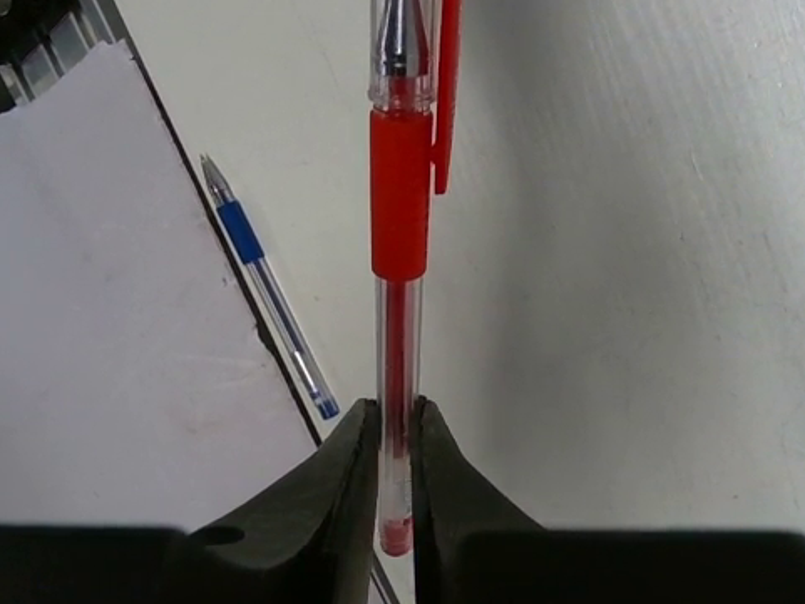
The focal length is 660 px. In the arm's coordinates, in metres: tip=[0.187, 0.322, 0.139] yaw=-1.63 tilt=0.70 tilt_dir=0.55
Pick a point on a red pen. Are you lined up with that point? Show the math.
Red pen: at (415, 59)
Where the gripper would land if it went straight down: (550, 290)
Error right in the image ~ 0.018 m (measured parallel to the ground, though from here the point appears left of the landing spot)
Error up in the image ~ 0.072 m
Image right, in the arm's axes = (cos(yaw), sin(yaw)) = (cos(-1.63), sin(-1.63)) = (-0.059, -0.998)
Image up, in the arm's axes = (-sin(yaw), cos(yaw)) = (0.998, -0.059)
Move = error right * image right + error up * image up = 0.018 * (-0.059, -0.998) + 0.072 * (0.998, -0.059) = (0.071, -0.022) m
New position = tip + move = (0.187, 0.322) + (0.071, -0.022) = (0.258, 0.300) m
Length of the move = sqrt(0.071**2 + (-0.022)**2) = 0.074 m
Lined up (within 0.02 m)? 0.074 >= 0.02, so no
